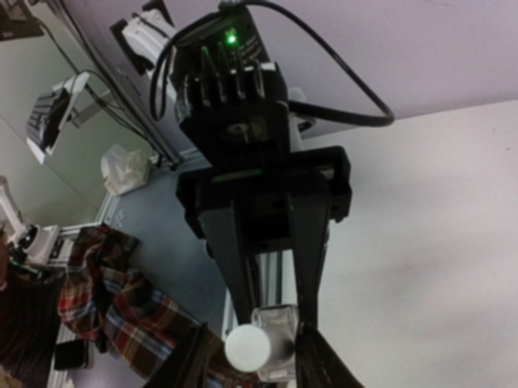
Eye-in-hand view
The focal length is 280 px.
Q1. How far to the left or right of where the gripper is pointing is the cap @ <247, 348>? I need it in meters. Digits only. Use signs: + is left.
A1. +0.004

